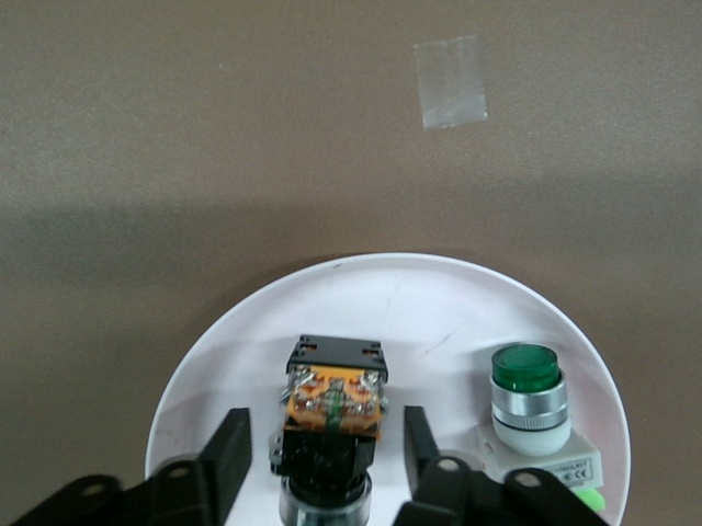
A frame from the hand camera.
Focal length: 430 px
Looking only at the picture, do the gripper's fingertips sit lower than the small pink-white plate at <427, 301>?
Yes.
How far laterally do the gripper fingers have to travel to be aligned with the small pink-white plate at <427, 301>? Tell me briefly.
Should be 1.5 in to the right.
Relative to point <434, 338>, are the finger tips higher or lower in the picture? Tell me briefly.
The finger tips are lower in the picture.
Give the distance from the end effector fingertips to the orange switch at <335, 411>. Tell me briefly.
Estimated at 1.0 in.
